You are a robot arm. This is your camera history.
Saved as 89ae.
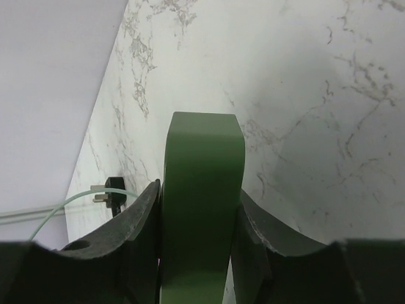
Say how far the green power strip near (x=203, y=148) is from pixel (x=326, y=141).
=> 5.7 centimeters
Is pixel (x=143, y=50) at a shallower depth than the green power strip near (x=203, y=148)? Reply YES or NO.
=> NO
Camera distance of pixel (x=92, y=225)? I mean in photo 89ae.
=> 54.4 centimeters
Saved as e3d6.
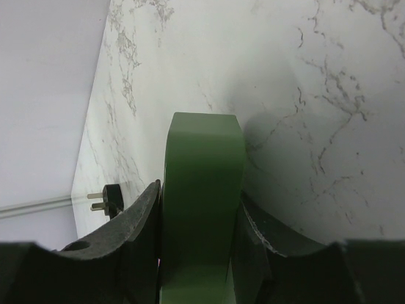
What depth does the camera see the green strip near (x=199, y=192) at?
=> 10.6 centimeters
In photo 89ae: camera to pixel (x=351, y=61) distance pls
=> 11.1 centimeters
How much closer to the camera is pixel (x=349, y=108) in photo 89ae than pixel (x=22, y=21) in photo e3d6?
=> 18.8 centimeters
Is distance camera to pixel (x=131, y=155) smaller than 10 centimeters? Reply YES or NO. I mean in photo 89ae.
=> NO
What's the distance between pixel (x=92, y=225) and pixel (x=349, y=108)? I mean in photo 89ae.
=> 53.1 centimeters
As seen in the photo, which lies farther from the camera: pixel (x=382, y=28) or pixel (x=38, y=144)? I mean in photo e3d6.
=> Pixel (x=38, y=144)
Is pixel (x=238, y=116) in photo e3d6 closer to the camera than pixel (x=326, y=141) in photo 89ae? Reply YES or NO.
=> NO
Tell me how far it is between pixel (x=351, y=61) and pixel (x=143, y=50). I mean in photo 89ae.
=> 22.1 centimeters
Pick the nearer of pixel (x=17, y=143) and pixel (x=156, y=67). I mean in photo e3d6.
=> Pixel (x=156, y=67)
